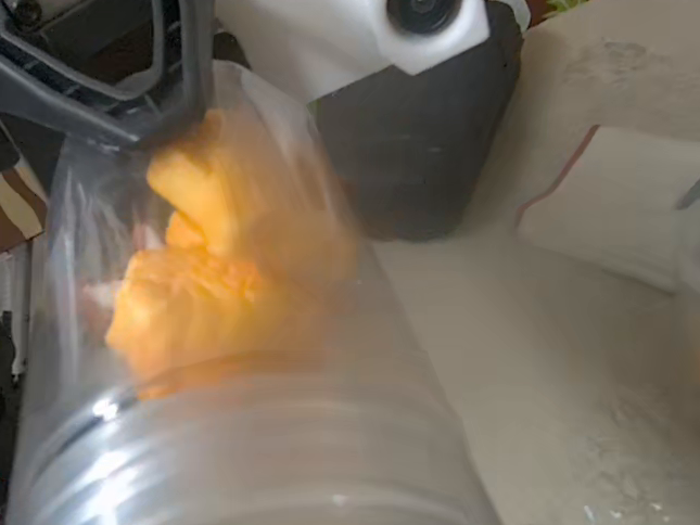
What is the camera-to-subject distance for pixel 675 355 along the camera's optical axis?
0.467 metres

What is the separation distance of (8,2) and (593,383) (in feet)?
1.308

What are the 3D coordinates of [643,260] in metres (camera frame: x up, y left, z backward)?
(0.002, -0.185, -0.507)

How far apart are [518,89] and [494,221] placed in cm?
16.8

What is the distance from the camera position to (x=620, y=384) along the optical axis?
0.462 meters

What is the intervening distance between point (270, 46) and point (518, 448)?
0.306m

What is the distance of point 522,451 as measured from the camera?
0.448 m

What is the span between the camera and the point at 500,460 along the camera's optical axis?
447 millimetres

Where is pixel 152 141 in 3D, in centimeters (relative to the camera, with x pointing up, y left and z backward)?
(2.1, 3.6, -12.8)

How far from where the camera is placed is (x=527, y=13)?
0.819 m

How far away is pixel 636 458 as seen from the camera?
429 millimetres

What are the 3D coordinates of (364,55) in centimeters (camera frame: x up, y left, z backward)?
(5.8, -0.3, -22.1)

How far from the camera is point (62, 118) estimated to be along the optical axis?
140 mm

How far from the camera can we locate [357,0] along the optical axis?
210mm

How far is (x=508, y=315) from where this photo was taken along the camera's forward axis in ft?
1.702
